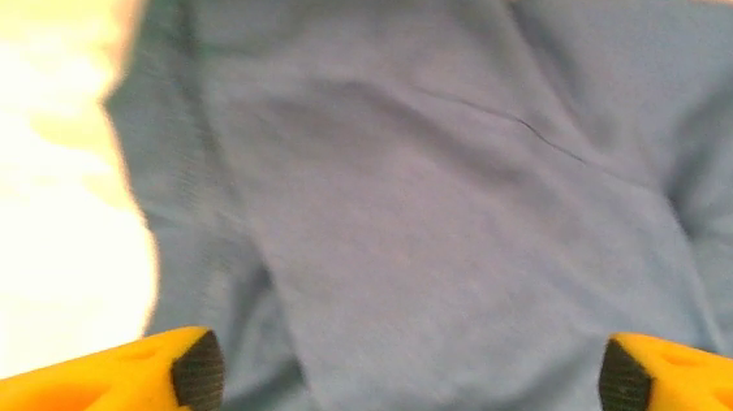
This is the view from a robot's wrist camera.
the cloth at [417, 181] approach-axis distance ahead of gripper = 10.9 cm
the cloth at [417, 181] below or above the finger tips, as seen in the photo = above
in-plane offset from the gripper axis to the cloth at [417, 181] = 0.2 cm right; 2.0 cm down
